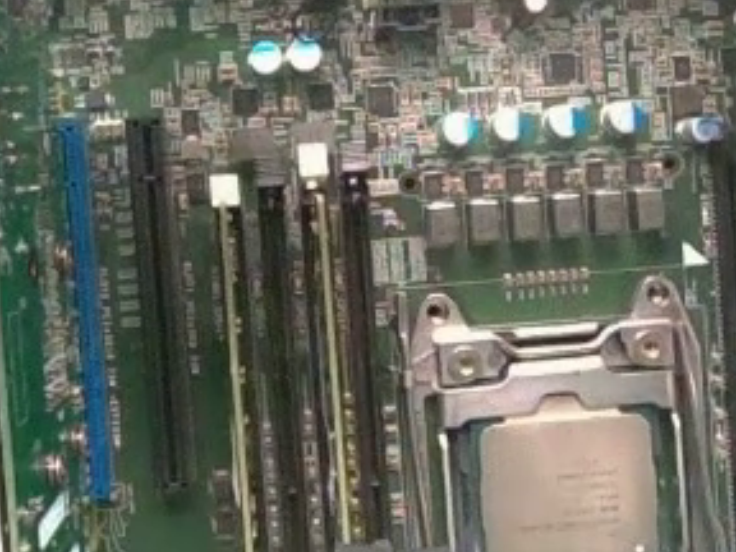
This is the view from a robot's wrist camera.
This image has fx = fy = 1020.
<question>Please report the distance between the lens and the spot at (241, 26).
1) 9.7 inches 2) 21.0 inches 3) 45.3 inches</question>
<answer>1</answer>
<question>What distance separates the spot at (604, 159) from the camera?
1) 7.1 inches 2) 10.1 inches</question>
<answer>2</answer>
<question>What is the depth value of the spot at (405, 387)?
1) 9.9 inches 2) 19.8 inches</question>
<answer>1</answer>
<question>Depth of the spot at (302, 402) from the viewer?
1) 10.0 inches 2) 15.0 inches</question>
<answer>1</answer>
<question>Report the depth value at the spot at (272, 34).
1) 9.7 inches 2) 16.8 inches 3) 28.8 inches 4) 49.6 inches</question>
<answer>1</answer>
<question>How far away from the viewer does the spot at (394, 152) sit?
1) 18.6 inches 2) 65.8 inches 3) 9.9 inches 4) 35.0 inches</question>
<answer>3</answer>
